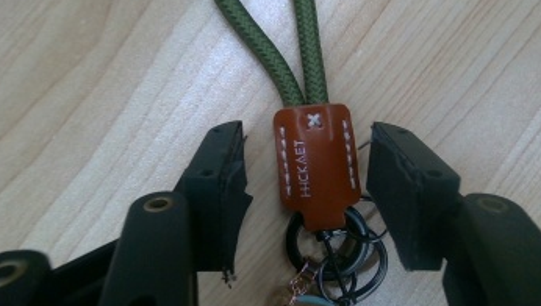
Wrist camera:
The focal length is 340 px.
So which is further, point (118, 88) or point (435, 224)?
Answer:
point (118, 88)
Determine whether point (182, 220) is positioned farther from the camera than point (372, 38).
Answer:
no
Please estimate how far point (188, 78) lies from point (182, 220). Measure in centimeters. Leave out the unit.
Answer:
6.3
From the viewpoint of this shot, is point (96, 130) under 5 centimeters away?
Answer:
no
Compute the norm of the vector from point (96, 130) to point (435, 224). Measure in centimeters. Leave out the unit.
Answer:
10.8
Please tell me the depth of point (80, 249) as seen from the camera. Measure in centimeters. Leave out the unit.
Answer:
11.8
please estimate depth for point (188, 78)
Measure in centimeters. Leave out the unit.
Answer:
11.8
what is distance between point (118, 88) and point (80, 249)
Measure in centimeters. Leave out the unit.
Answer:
5.6
